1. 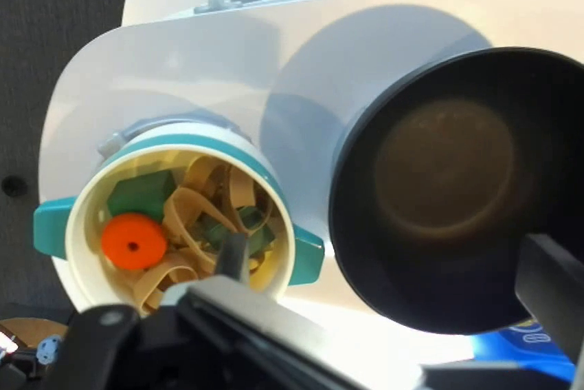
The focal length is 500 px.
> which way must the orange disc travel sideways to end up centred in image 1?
Right
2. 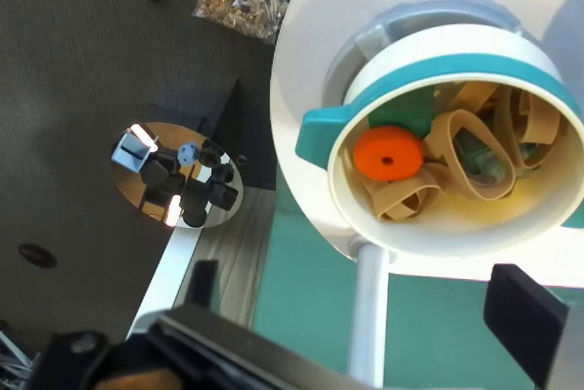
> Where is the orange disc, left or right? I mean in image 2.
Right
